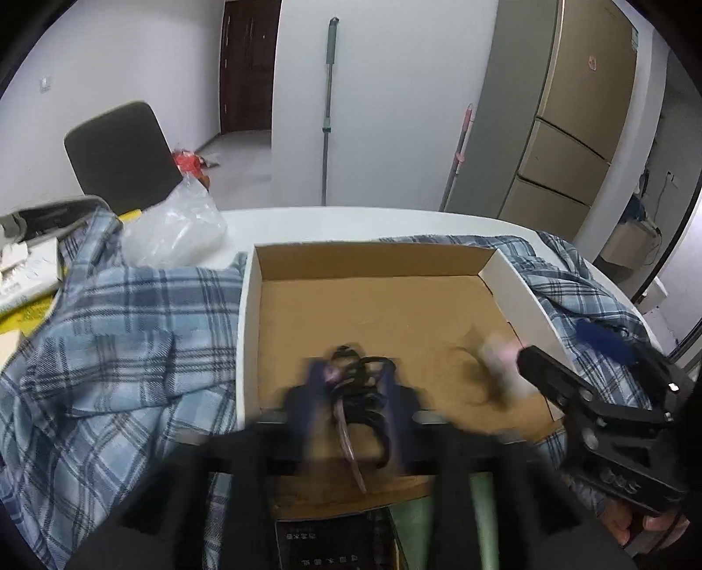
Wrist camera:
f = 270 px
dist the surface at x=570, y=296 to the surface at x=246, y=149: 322 centimetres
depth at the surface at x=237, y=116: 288 centimetres
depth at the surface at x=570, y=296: 26 centimetres
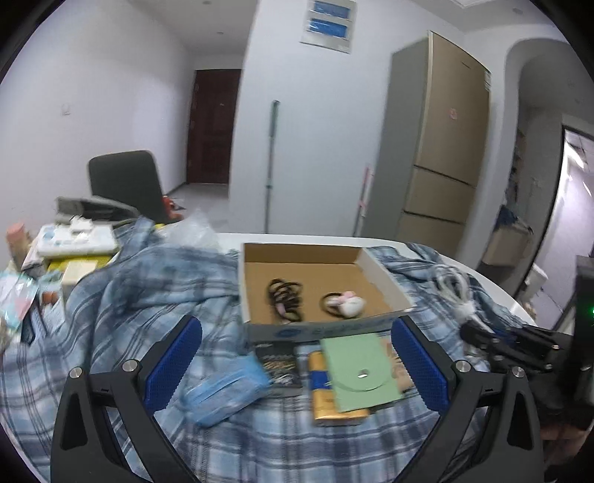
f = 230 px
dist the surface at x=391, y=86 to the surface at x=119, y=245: 163 centimetres
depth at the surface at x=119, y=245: 34 centimetres
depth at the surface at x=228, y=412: 15 centimetres
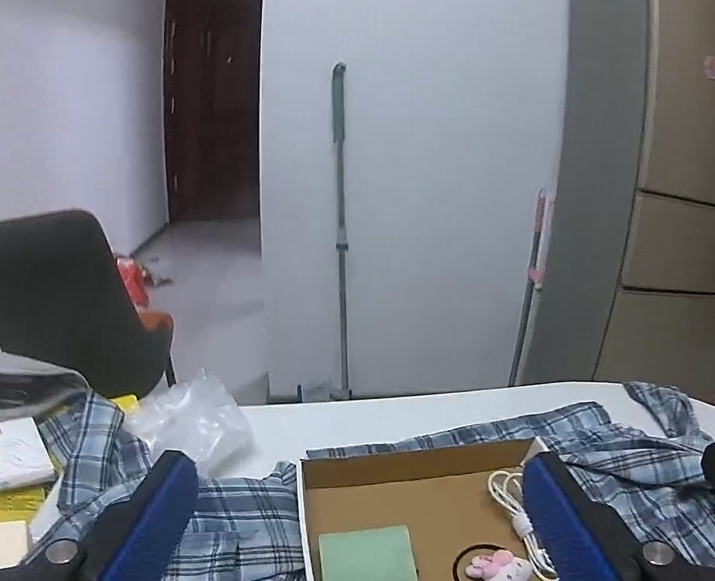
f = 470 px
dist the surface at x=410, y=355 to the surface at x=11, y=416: 136 centimetres
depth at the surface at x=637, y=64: 89 centimetres
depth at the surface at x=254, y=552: 31 centimetres
